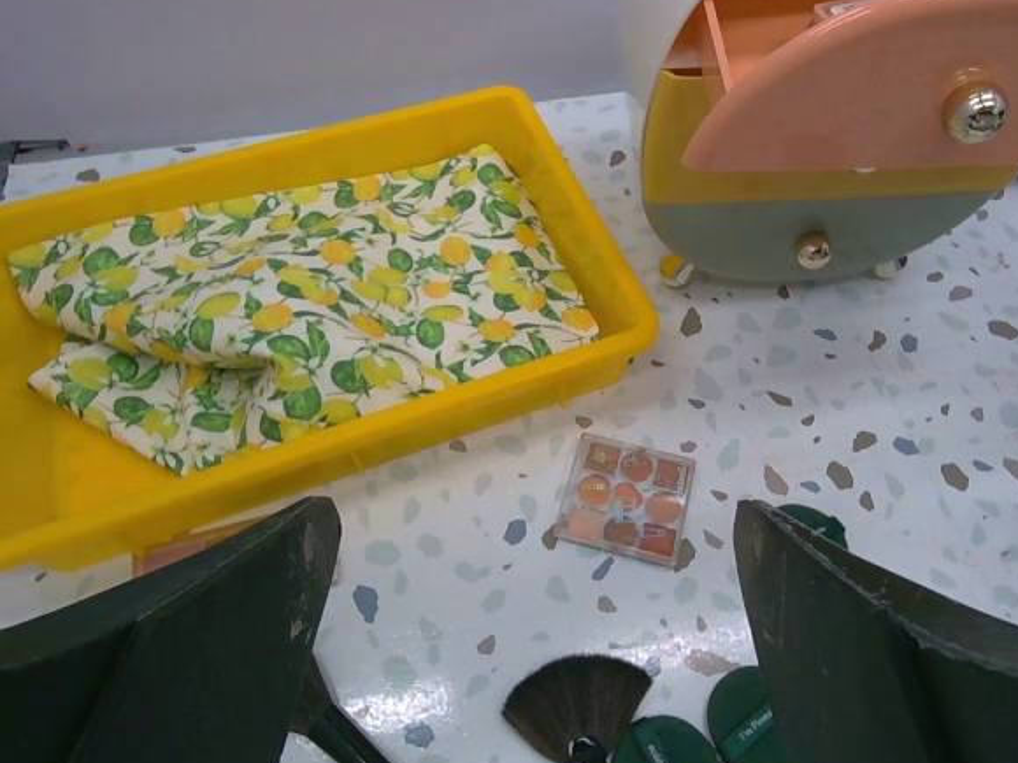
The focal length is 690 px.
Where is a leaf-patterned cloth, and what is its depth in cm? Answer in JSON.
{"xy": [251, 321], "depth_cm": 37.3}
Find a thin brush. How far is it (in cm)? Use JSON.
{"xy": [571, 711], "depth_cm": 33.3}
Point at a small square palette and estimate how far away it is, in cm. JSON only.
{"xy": [625, 497], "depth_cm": 39.2}
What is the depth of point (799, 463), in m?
0.417
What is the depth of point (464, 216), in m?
0.475
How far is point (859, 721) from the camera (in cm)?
8.6
